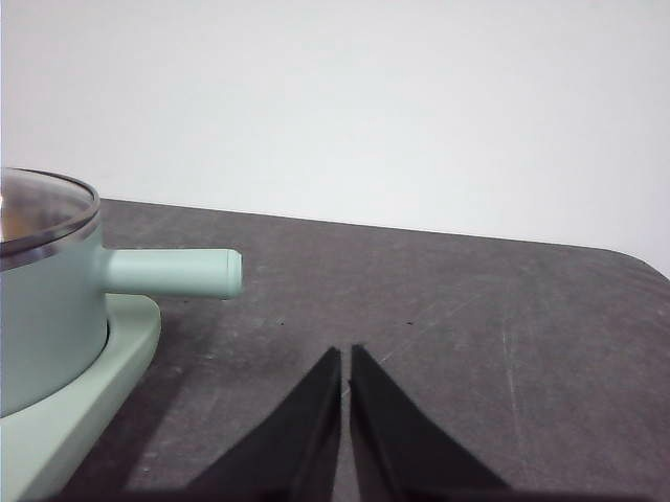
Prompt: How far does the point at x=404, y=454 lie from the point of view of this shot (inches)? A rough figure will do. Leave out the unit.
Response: 3

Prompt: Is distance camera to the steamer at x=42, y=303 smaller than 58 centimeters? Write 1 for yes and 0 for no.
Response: 1

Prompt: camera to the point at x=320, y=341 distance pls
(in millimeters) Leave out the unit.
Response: 433

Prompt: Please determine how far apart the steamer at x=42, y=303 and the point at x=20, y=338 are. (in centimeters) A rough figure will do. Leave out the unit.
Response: 2

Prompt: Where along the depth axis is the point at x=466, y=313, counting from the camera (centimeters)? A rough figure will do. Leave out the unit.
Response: 51

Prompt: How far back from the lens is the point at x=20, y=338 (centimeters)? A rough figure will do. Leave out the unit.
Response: 24

